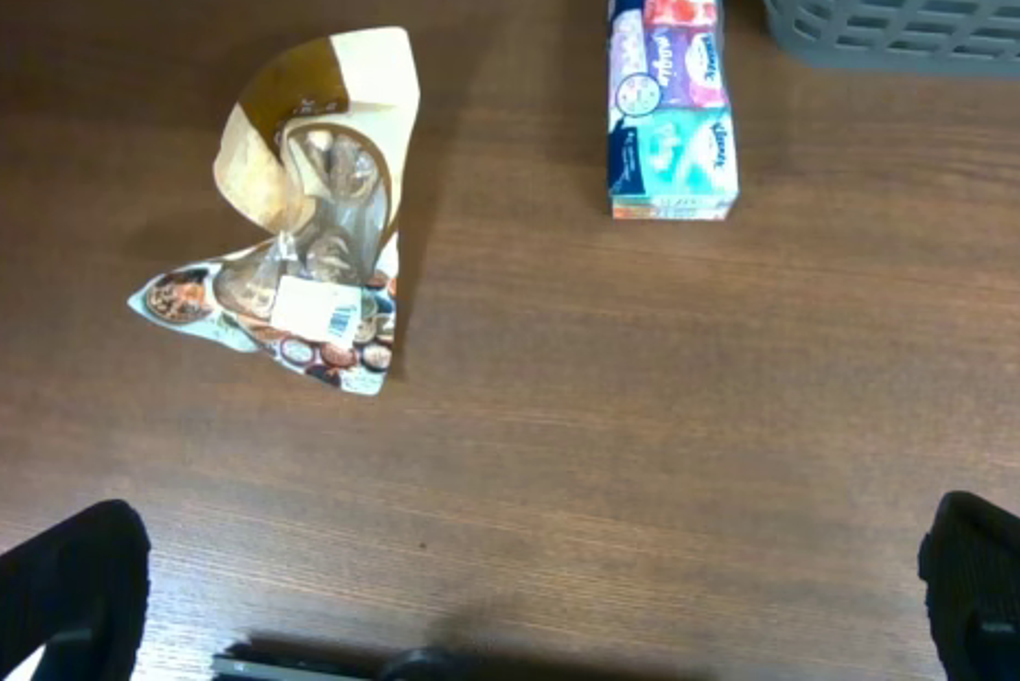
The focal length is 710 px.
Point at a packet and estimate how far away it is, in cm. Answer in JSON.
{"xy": [292, 298], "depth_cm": 40.5}
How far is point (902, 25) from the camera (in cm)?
39.4
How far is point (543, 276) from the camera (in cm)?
44.8
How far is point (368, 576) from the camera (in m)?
0.414
